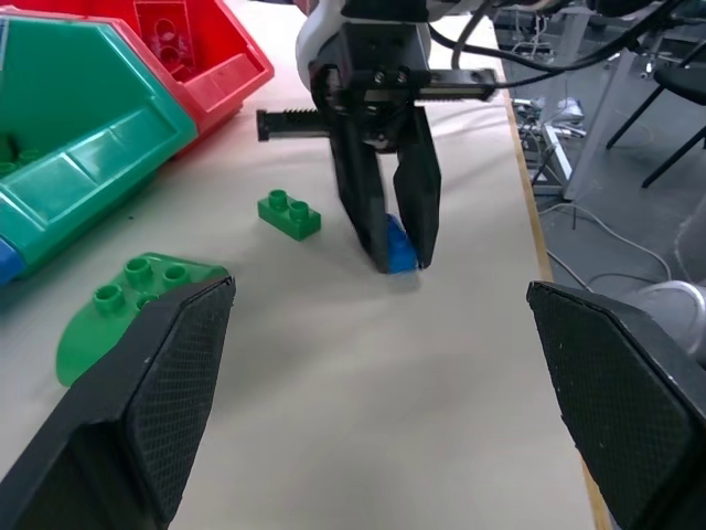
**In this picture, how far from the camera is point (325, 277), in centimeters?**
18.6 centimeters

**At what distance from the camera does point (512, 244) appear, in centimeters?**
20.3 centimeters

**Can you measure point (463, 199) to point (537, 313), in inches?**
5.8 inches

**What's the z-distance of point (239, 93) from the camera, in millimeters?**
286 millimeters

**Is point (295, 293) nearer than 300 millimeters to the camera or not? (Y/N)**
Y

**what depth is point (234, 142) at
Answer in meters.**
0.292 meters

